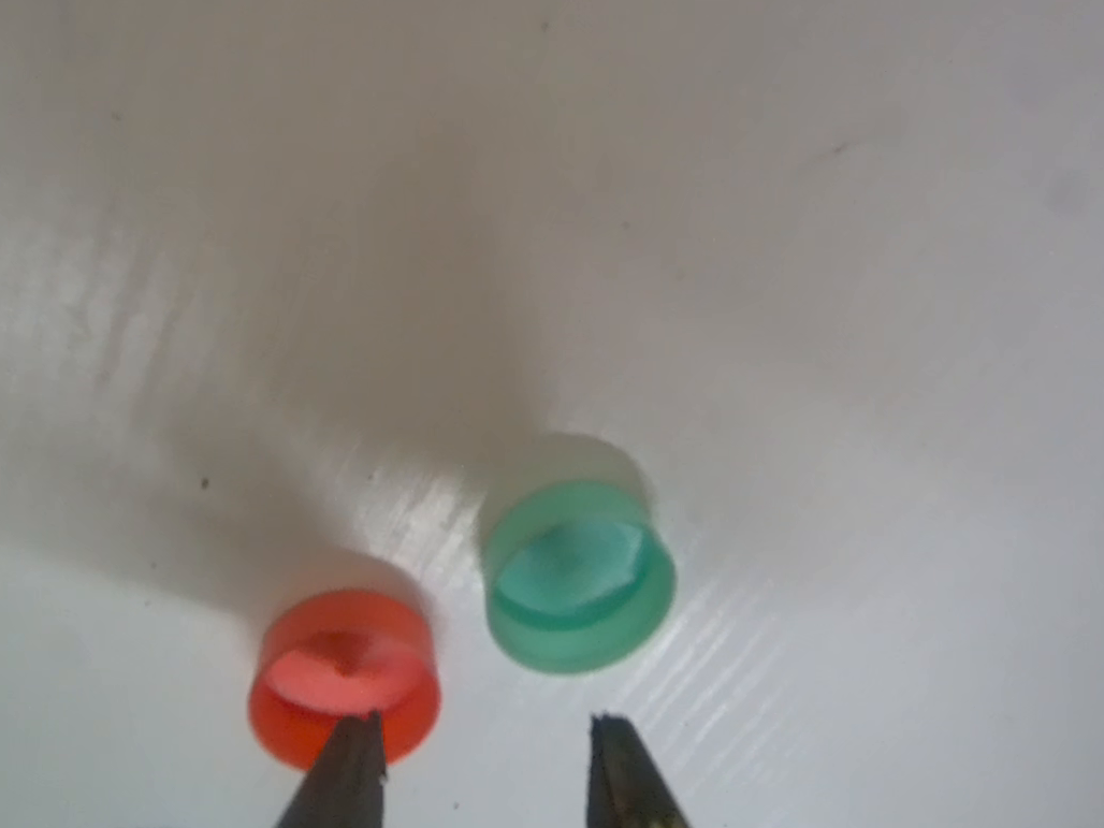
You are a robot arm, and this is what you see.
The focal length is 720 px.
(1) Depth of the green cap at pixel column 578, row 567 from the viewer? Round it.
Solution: Approx. 10 centimetres
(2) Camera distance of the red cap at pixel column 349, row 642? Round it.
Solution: Approx. 10 centimetres
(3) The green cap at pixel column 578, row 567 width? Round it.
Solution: Approx. 3 centimetres
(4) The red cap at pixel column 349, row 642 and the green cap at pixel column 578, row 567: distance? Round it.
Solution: Approx. 3 centimetres
